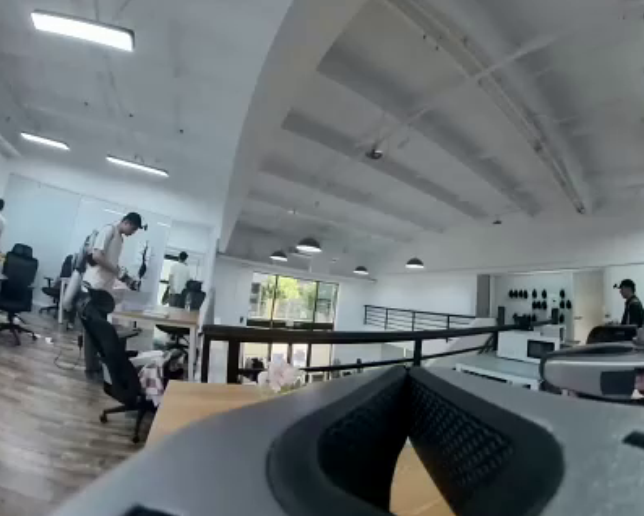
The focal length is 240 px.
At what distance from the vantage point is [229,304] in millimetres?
7010

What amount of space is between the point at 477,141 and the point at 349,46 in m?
2.257

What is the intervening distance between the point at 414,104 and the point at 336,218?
4.033 m

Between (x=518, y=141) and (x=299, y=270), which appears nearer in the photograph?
(x=518, y=141)

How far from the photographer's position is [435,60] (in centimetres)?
186.2

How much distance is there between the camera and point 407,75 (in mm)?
2169

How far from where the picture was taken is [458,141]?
3036mm

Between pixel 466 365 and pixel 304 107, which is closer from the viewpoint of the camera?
pixel 466 365

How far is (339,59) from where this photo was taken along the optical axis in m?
2.210

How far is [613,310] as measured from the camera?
293.0cm

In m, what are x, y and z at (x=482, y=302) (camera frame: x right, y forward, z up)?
(4.069, 5.360, -1.226)

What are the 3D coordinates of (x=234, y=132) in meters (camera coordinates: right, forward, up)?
(-1.577, 4.016, 2.086)

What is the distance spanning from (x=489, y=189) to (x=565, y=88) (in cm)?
290.4

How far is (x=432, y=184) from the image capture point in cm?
451.1

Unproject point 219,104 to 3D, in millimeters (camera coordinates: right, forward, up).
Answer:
(-1631, 3362, 2207)

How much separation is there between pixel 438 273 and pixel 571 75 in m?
5.472

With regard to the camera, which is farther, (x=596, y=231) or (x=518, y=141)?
(x=596, y=231)

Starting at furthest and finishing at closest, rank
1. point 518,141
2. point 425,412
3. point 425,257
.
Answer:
1. point 425,257
2. point 518,141
3. point 425,412

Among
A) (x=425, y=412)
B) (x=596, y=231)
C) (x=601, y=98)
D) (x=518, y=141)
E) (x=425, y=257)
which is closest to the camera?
(x=425, y=412)

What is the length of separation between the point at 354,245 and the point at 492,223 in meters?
3.939

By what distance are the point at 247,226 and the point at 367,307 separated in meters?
4.206

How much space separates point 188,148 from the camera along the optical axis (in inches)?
188.09

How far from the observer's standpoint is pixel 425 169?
4.041 metres
